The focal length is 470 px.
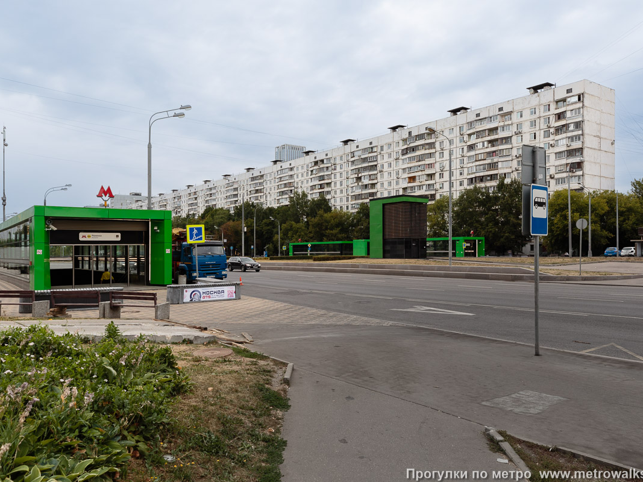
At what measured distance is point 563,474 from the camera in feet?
12.2

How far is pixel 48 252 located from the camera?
2155 cm

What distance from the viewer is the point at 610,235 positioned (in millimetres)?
63677

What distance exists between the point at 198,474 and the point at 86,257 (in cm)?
2750

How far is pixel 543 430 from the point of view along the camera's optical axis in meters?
4.70

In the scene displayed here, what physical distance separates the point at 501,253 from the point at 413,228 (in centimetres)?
3336

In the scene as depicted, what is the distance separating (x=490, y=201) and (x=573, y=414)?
7333 centimetres

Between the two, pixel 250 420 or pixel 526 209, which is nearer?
pixel 250 420

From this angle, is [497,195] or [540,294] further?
[497,195]

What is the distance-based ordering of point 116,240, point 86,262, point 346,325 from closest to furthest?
point 346,325
point 116,240
point 86,262

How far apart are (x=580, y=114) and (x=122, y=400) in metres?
81.4

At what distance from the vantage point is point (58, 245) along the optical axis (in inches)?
870

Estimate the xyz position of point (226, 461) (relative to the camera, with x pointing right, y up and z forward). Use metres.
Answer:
(-0.76, -1.77, 3.81)

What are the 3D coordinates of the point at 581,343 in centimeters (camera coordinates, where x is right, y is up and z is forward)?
(513, -202, 936)

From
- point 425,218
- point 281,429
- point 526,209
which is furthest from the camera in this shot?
point 425,218

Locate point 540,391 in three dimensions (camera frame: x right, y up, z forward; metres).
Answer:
(2.79, -1.92, 6.05)

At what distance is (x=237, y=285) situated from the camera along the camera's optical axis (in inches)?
730

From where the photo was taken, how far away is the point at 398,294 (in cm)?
1979

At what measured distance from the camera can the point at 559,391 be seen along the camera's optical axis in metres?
6.01

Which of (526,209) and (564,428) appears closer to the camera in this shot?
(564,428)

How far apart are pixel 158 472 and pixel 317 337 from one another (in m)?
6.96

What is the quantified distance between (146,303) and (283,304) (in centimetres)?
481

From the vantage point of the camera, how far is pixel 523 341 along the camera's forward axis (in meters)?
9.60
